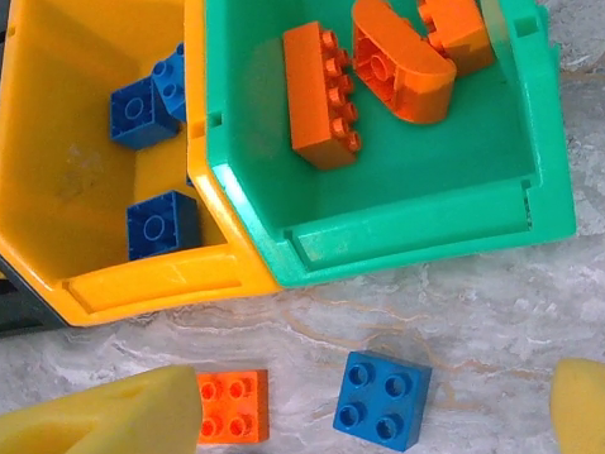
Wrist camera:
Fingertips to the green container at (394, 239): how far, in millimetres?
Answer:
99 millimetres
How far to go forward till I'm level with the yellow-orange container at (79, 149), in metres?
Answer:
0.180 metres
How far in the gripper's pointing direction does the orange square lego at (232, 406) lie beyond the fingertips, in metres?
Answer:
0.097 metres
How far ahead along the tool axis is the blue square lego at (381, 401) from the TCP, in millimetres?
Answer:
74 millimetres
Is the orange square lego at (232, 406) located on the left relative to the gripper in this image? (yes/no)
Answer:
Yes
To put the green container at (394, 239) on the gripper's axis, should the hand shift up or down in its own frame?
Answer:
Down
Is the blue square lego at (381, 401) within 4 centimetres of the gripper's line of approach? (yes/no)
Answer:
No
